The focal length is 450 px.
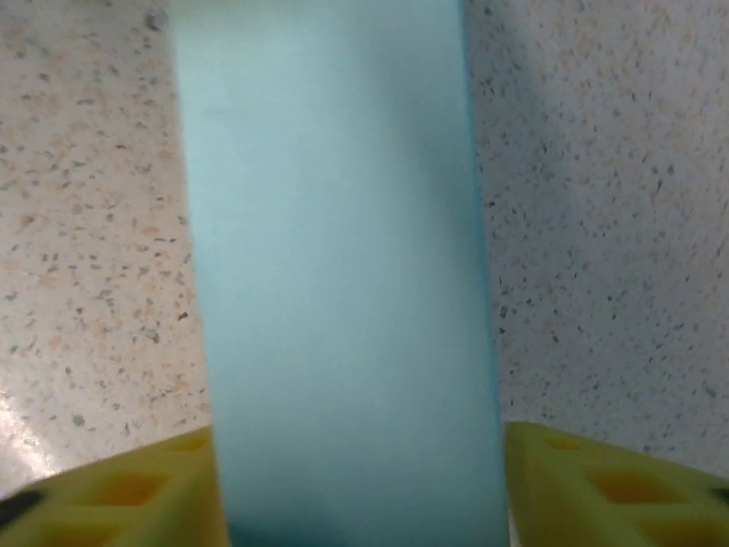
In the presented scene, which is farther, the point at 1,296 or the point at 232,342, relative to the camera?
the point at 1,296

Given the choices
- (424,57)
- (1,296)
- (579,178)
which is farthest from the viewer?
(579,178)

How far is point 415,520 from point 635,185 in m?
0.190

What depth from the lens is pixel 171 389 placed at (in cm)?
15.5

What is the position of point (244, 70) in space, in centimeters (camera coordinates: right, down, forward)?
(-1.7, -2.9, 6.3)

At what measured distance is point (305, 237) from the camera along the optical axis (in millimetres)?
65

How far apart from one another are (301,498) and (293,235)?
39 millimetres

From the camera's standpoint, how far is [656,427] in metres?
0.207

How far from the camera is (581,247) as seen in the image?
0.633ft

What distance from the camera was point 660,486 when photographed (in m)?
0.066

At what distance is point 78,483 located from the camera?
0.218ft

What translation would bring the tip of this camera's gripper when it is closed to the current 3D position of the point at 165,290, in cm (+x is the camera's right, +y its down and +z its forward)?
(-7.1, -3.0, 6.1)

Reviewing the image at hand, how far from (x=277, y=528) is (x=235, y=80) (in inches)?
2.61

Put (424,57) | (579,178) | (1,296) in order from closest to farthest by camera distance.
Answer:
(424,57) < (1,296) < (579,178)

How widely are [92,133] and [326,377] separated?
132 millimetres

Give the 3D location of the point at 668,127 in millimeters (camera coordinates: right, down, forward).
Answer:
(138, -69, 201)

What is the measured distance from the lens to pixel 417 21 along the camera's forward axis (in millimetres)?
62

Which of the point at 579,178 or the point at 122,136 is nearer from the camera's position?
the point at 122,136

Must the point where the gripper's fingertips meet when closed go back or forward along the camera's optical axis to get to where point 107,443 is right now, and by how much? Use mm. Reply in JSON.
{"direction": "forward", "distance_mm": 58}

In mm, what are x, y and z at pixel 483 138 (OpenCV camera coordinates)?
(47, -56, 180)

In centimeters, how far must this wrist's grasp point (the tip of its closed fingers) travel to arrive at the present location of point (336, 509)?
2.7

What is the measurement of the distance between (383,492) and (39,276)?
0.452ft

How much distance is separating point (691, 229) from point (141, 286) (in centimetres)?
23.7

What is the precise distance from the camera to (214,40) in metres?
0.062

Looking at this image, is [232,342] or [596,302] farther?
[596,302]

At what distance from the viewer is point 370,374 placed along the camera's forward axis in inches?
2.63

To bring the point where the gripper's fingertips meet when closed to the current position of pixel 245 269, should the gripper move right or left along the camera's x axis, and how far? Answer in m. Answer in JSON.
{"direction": "left", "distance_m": 0.019}
